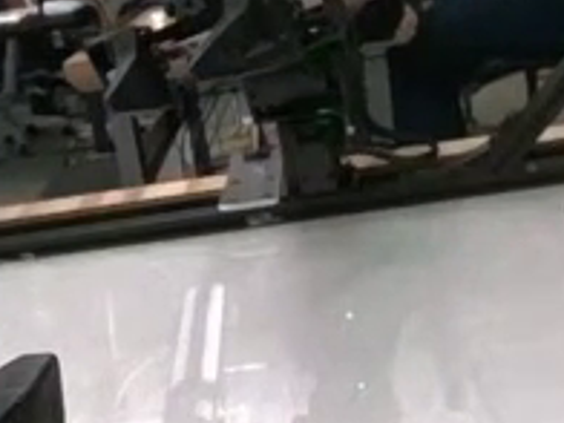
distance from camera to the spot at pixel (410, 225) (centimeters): 70.7
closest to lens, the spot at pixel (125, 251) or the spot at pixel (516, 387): spot at pixel (516, 387)
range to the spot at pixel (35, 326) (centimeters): 63.5
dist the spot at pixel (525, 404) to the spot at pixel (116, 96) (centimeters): 29.7
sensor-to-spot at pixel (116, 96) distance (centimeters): 56.9
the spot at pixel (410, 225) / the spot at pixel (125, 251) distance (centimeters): 23.2
